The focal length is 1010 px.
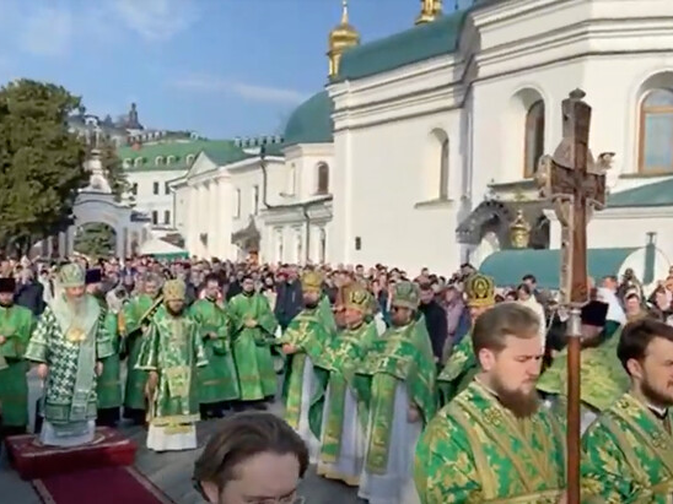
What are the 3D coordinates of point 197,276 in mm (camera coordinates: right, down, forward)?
(-2913, 514, 20939)

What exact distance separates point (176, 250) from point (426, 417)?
47598 millimetres

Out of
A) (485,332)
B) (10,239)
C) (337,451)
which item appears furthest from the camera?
(10,239)

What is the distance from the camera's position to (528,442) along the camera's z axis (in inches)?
147

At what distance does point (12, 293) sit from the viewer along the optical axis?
398 inches

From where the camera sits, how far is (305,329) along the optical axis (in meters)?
10.0

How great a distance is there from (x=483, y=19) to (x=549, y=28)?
2.50 metres

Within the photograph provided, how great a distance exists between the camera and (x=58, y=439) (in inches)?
364

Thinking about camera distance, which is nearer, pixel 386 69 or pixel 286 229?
pixel 386 69

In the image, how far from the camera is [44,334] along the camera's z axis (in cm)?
930

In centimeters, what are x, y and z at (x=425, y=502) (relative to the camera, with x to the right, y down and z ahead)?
(33, 92, 372)

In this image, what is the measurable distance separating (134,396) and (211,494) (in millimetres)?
9523

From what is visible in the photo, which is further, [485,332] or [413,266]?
[413,266]

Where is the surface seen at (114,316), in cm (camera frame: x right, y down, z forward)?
(-237, 70, 1066)

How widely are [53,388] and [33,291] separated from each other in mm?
8754

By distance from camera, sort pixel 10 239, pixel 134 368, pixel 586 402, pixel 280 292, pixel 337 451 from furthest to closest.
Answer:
1. pixel 10 239
2. pixel 280 292
3. pixel 134 368
4. pixel 337 451
5. pixel 586 402

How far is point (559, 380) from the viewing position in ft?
23.5

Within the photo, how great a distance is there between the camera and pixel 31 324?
32.1 ft

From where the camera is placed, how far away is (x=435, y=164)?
3082 centimetres

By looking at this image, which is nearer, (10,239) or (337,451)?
(337,451)

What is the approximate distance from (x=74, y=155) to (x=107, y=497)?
99.7 feet

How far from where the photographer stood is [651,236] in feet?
67.3

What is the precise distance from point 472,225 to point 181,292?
52.5 feet
